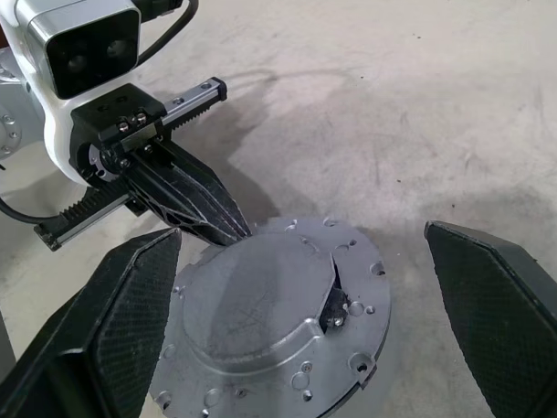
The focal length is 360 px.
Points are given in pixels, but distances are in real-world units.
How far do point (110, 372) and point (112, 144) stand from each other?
127mm

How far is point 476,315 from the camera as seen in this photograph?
0.256ft

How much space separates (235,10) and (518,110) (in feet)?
0.998

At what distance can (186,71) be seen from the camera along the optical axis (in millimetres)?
333

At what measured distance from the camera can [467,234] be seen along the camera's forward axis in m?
0.083

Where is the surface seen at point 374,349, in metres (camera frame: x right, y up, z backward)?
(0.028, -0.041, -0.106)

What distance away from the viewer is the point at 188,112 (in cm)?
19.6

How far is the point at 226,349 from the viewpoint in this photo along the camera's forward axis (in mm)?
112

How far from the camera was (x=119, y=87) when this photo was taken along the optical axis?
0.574 ft

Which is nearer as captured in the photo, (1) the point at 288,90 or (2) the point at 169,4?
(2) the point at 169,4

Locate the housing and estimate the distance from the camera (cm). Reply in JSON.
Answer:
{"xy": [267, 324], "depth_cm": 11.3}

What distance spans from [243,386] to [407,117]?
17.2cm

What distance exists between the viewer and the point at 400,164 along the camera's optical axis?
0.637 ft

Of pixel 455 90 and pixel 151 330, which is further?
pixel 455 90

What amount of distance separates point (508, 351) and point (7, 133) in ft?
0.832

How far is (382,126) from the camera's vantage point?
214mm

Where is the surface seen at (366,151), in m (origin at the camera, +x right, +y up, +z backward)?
(0.050, 0.033, -0.207)

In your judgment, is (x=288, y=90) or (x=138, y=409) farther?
(x=288, y=90)
